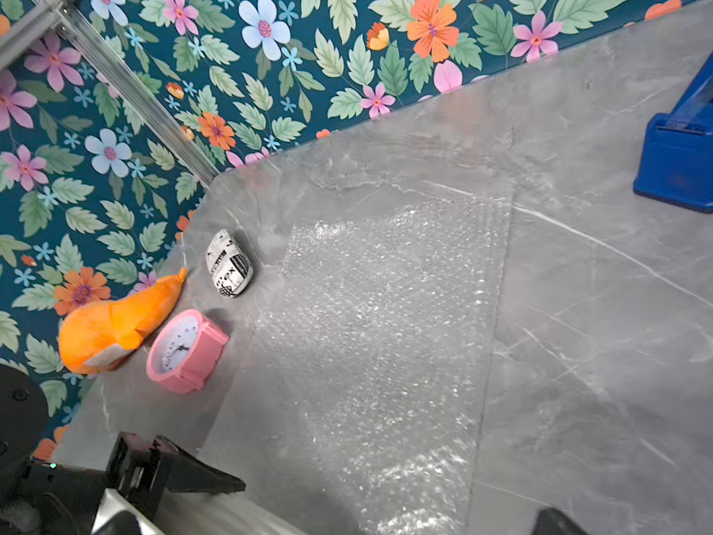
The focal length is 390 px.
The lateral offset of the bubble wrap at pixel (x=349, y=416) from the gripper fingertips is 2.3 cm right.
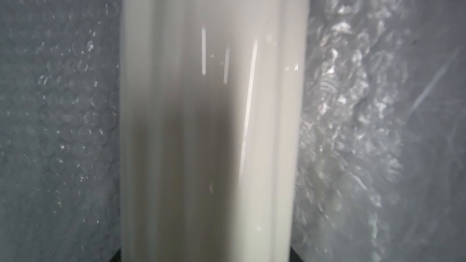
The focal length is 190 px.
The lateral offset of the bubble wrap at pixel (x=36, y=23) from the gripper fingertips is 10.3 cm left.
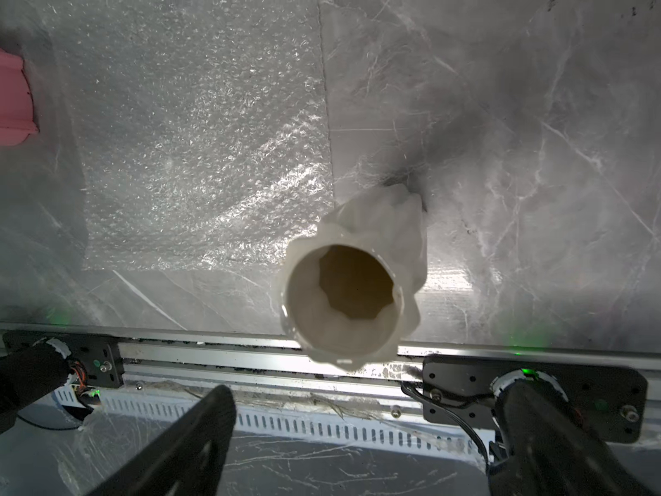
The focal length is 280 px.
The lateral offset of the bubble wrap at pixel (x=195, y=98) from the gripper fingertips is 17.2 cm left.
